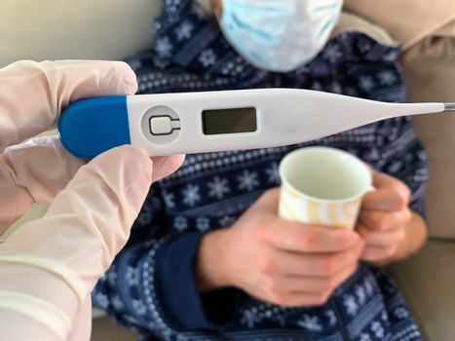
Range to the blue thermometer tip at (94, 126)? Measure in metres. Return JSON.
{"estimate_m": 0.262}
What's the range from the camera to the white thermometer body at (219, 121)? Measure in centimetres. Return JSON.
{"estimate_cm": 26.3}
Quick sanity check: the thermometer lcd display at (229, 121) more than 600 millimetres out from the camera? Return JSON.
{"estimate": false}
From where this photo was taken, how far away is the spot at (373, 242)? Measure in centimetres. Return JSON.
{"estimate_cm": 38.9}
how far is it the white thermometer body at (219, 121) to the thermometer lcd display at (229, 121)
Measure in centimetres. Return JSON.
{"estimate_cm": 0.3}
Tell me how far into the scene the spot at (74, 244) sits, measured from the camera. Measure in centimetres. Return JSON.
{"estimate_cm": 25.1}
